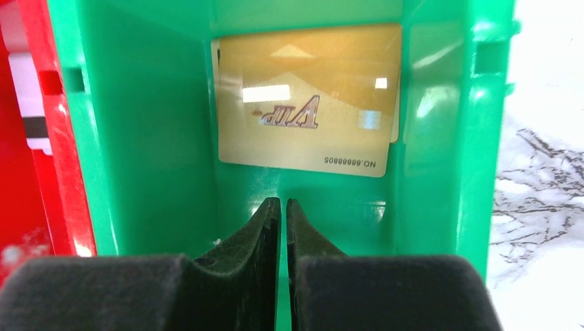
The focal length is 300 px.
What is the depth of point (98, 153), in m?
0.090
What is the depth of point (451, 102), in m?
0.081
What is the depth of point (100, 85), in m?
0.089
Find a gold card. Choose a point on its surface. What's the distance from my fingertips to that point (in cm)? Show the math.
Where the fingertips would meet: at (283, 205), depth ≈ 14.9 cm
Gold card: at (307, 82), depth ≈ 14.2 cm
Forward = object depth - fingertip depth = 14.2 - 14.9 = -0.7 cm
Right of the fingertips ≈ 1.2 cm
Down from the fingertips ≈ -5.9 cm
Straight-line distance = √(forward² + right² + down²) = √((-0.7)² + 1.2² + (-5.9)²) = 6.1 cm
